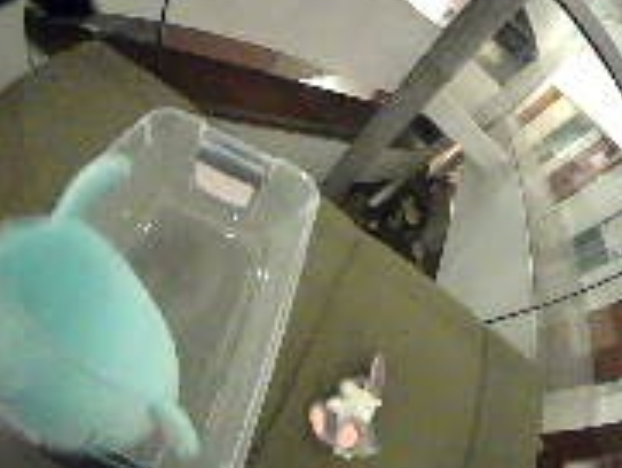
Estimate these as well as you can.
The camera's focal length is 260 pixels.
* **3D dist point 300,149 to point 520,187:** 4.07 metres
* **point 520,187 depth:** 3.29 metres
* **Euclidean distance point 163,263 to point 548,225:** 3.95 metres
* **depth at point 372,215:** 6.40 metres
